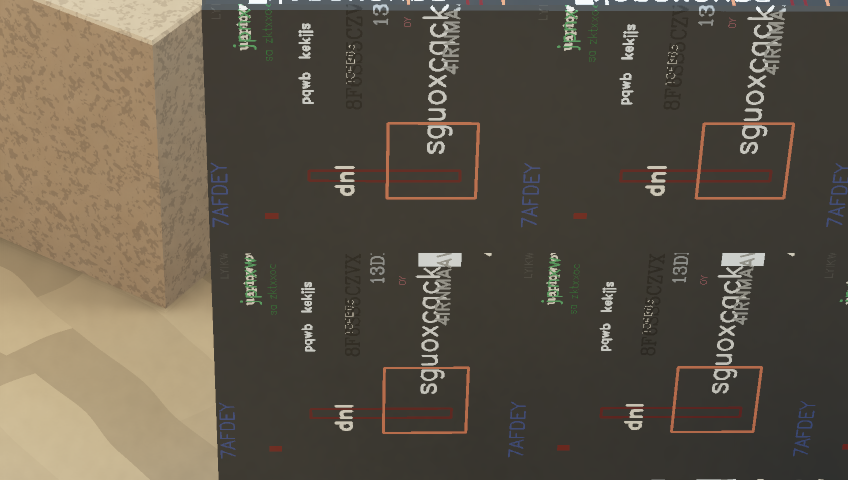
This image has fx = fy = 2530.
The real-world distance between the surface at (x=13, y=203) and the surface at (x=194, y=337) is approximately 7 cm.
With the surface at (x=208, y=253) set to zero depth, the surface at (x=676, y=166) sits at -21 cm.
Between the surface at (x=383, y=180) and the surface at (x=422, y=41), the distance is 3 cm.
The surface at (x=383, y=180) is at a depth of 51 cm.
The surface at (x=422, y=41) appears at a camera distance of 49 cm.
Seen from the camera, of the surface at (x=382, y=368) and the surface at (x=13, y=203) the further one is the surface at (x=13, y=203).
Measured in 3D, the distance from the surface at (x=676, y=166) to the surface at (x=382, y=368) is 8 cm.
